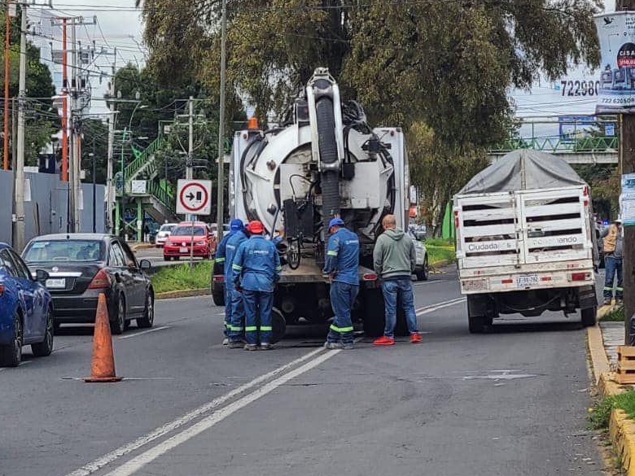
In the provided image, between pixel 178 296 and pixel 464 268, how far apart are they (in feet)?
66.5

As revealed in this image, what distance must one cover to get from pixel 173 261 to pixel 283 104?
19.8m

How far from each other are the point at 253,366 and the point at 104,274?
6325 mm

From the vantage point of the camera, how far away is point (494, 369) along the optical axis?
19661 mm

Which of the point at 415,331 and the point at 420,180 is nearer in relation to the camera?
the point at 415,331

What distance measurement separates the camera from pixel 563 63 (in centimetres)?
5257

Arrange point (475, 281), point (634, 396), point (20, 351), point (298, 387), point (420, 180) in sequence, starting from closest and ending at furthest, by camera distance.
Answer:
1. point (634, 396)
2. point (298, 387)
3. point (20, 351)
4. point (475, 281)
5. point (420, 180)

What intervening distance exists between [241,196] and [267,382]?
25.8ft

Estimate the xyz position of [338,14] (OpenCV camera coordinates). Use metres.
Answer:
(0.62, -6.72, 48.93)

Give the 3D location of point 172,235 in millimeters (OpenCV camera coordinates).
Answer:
(-6817, -116, 76261)

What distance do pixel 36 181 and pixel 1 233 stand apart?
3985 millimetres

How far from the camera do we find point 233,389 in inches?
688

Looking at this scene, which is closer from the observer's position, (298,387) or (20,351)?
(298,387)

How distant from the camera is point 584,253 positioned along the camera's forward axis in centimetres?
2593

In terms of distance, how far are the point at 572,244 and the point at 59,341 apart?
8254 millimetres

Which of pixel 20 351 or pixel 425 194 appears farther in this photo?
pixel 425 194

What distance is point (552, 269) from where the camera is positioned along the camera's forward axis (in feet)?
85.4

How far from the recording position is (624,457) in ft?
37.0

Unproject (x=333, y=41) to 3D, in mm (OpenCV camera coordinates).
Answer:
(475, -5911, 48892)

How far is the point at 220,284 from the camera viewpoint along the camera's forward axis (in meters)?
29.0

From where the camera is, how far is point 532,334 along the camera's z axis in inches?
1037

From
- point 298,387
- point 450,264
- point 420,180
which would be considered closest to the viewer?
point 298,387

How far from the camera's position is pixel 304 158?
82.9ft
